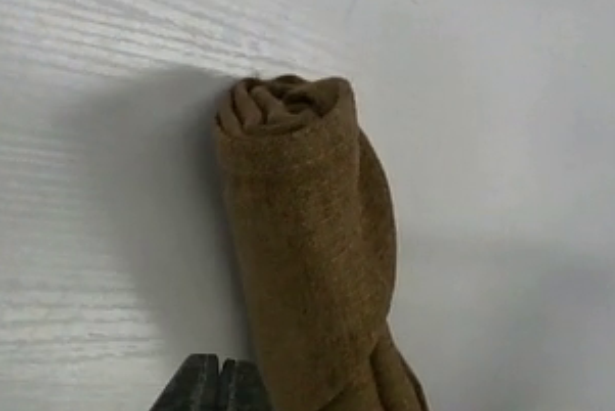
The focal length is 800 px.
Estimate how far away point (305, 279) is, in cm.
24.6
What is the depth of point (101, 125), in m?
0.23
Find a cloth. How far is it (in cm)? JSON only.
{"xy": [309, 199], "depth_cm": 23.7}
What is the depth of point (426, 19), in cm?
29.0
